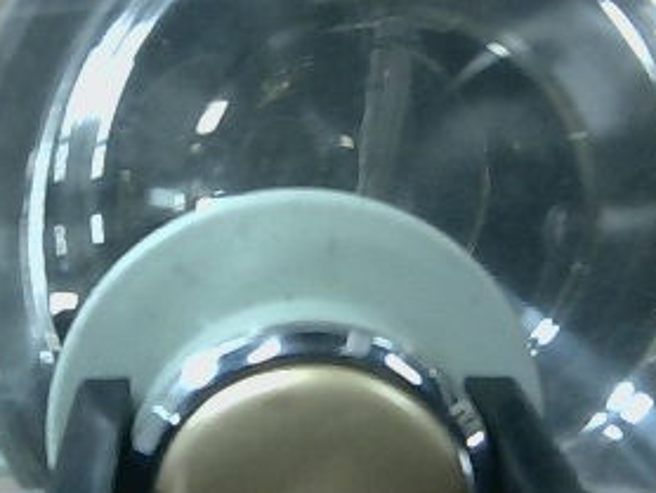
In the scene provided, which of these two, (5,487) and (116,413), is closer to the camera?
(116,413)

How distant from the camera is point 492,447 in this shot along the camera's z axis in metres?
0.141

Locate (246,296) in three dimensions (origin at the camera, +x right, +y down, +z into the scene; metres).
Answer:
(-0.011, 0.007, 0.148)

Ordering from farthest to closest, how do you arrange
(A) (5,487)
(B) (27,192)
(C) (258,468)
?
(A) (5,487)
(B) (27,192)
(C) (258,468)

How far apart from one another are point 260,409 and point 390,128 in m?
0.089

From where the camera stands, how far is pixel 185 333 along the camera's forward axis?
14.8 centimetres

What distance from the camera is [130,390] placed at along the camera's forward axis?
0.488 feet

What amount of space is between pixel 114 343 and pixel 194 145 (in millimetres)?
58

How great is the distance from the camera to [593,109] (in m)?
0.209

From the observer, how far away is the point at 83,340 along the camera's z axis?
15.2cm

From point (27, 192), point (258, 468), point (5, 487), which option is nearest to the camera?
point (258, 468)

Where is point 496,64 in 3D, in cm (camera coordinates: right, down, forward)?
(3.1, -3.4, 20.7)

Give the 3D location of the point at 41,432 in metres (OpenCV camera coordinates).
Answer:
(-0.051, 0.034, 0.197)

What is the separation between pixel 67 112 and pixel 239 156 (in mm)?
32

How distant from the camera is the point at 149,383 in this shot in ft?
0.486

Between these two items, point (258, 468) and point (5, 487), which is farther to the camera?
point (5, 487)

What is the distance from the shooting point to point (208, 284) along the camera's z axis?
0.490ft

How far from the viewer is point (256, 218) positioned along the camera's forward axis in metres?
0.152

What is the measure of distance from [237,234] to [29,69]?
6.3 cm

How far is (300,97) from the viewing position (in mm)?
204

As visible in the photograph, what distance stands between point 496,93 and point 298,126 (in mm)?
37

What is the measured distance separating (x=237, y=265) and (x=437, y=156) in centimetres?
7.1
